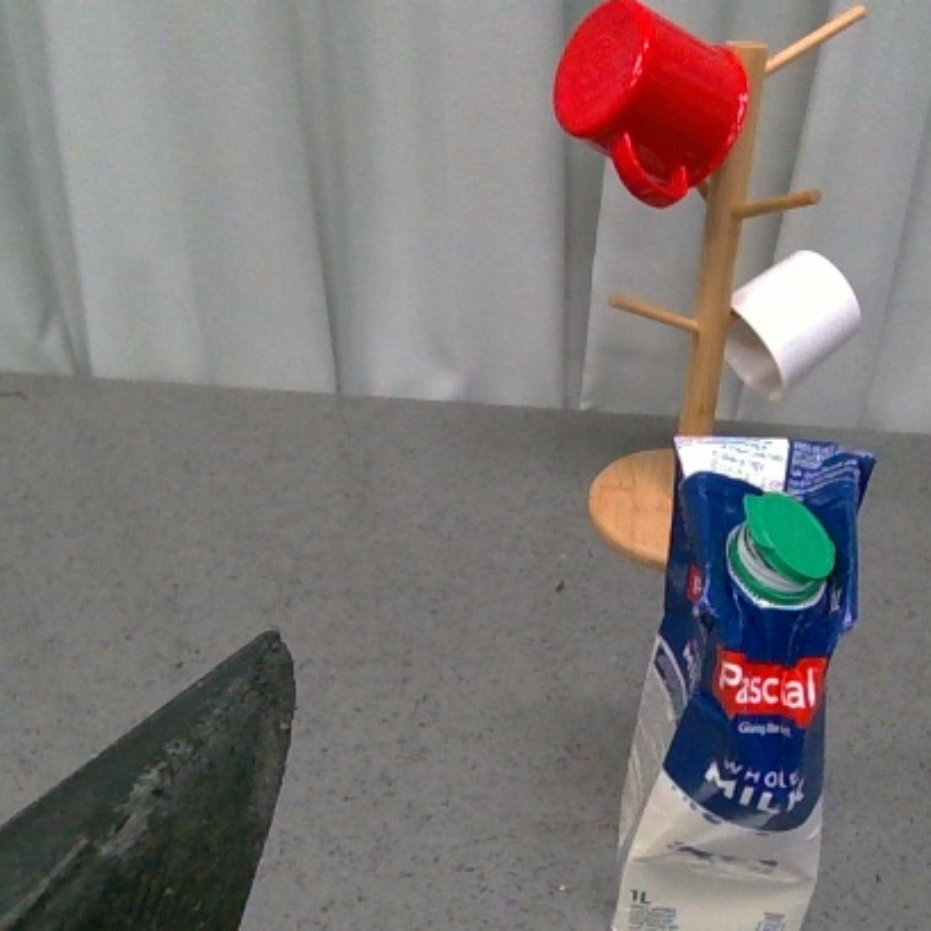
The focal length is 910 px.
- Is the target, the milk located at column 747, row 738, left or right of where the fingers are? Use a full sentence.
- In the photo, the milk located at column 747, row 738 is found to the right of the gripper.
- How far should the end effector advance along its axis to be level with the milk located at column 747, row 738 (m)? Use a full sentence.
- To be level with the milk located at column 747, row 738, the gripper must still advance 0.118 m.
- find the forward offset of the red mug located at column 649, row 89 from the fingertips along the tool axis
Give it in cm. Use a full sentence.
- Measured along the approach axis, the fingertips are short of the red mug located at column 649, row 89 by 36.9 cm.
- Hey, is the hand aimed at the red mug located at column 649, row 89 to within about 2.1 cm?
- No
